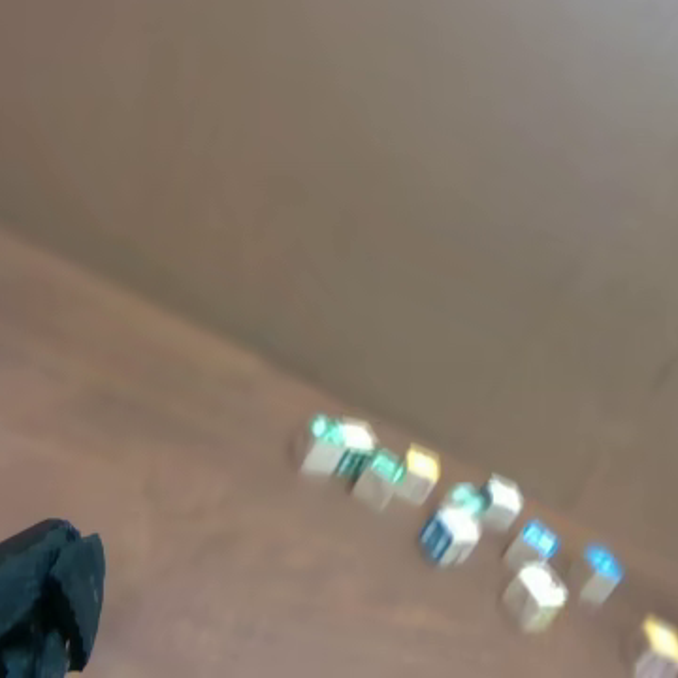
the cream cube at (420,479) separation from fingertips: 435 mm.
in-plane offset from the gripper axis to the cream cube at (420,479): 32 mm right and 263 mm down.
